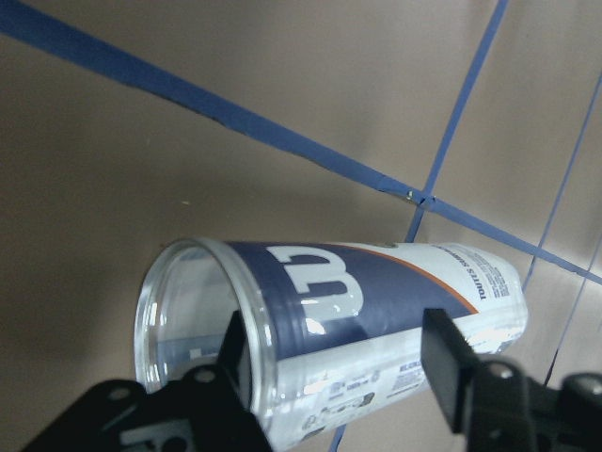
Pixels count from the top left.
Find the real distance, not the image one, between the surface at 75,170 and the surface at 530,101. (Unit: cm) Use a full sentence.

Between the surface at 75,170 and the surface at 530,101, the distance is 33.2 centimeters.

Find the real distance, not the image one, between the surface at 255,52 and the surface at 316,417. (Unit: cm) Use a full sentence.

Between the surface at 255,52 and the surface at 316,417, the distance is 13.6 centimeters.

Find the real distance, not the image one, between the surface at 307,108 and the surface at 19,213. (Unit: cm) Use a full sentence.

Between the surface at 307,108 and the surface at 19,213, the distance is 11.9 centimeters.

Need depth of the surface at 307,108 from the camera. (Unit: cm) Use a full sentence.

The camera is separated from the surface at 307,108 by 19.9 centimeters.

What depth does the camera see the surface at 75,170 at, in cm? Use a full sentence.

From the lens, the surface at 75,170 is about 14.2 centimeters away.

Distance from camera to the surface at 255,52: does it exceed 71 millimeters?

yes

